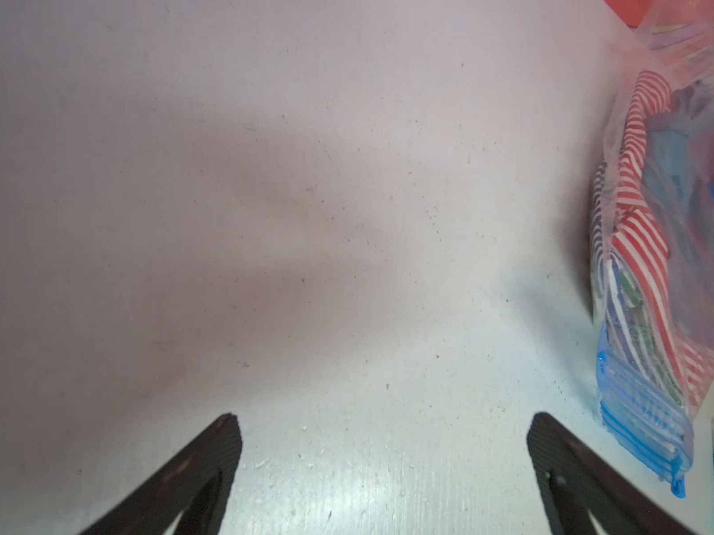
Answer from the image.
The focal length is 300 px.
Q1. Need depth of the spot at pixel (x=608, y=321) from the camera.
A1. Around 8.7 in.

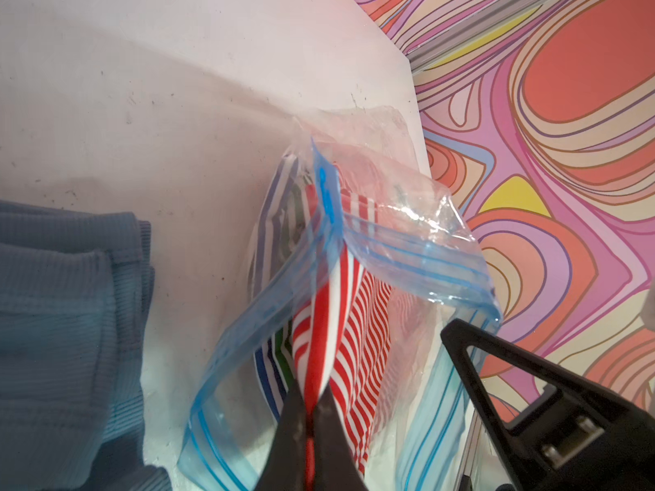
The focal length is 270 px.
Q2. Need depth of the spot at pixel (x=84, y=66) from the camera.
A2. Around 4.7 in.

